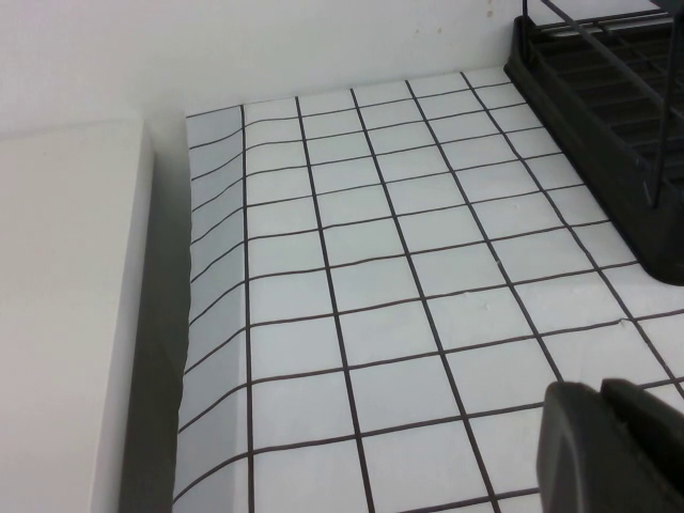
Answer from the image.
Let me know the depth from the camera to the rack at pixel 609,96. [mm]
429

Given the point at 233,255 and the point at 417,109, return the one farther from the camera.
point at 417,109

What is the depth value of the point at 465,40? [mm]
495

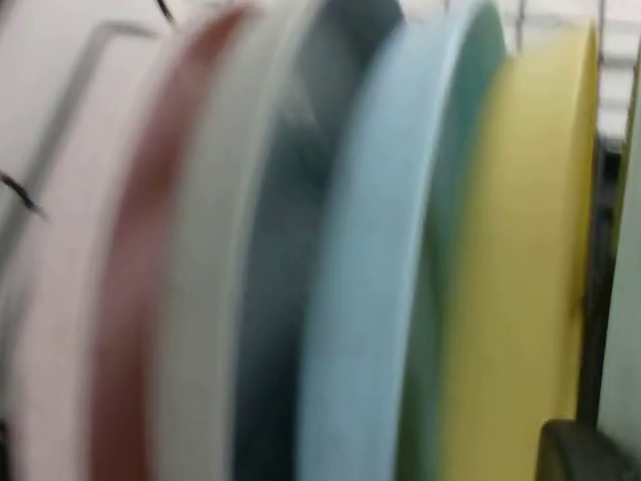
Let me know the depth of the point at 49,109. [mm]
418

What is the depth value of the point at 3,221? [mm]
381

